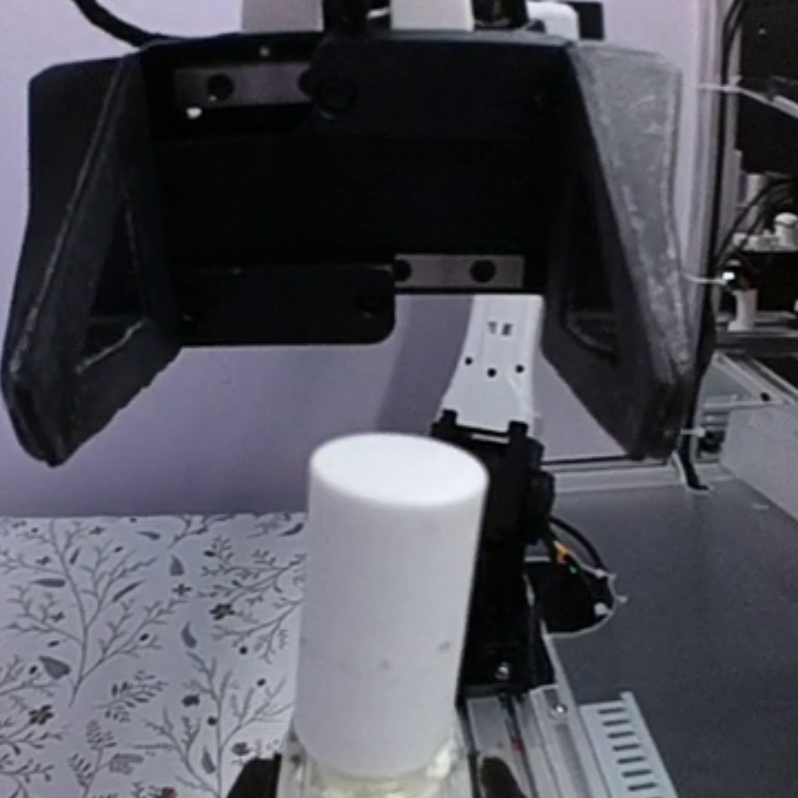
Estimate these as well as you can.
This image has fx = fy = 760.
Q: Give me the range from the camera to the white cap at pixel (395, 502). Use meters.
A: 0.059 meters
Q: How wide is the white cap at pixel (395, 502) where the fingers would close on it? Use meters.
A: 0.014 meters
